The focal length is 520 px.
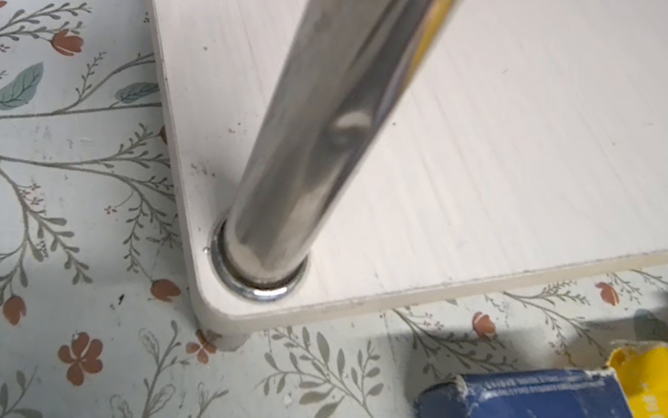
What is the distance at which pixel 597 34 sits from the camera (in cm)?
27.7

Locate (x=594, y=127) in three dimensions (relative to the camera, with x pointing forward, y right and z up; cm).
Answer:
(24.0, 10.7, 3.3)

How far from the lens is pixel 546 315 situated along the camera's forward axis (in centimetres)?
27.0

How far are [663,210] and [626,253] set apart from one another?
33 millimetres

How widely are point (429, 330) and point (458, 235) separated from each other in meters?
0.069

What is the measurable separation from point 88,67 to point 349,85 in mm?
206

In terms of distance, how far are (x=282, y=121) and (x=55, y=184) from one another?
0.155 meters

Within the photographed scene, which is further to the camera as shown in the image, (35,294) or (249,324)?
(35,294)

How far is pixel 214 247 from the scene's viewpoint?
0.151 metres

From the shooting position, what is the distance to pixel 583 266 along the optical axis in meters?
0.203

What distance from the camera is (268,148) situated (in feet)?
0.357

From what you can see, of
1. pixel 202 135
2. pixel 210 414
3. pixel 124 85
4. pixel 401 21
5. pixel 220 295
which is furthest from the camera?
pixel 124 85

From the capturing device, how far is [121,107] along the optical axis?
9.37 inches

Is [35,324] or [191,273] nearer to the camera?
[191,273]

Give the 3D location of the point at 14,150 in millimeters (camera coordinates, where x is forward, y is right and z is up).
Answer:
(208, -141, 24)

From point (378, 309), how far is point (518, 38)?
14.9 centimetres

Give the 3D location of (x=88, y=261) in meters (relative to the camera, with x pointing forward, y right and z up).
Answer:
(0.200, -0.101, -0.020)

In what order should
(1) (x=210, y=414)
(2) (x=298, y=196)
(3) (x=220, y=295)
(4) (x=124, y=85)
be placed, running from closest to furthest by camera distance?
(2) (x=298, y=196), (3) (x=220, y=295), (1) (x=210, y=414), (4) (x=124, y=85)

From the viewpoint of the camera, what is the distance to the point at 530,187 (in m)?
0.210

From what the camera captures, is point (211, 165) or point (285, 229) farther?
point (211, 165)

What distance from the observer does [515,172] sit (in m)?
0.211

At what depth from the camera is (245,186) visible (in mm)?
127

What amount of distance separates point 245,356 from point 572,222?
0.431 feet
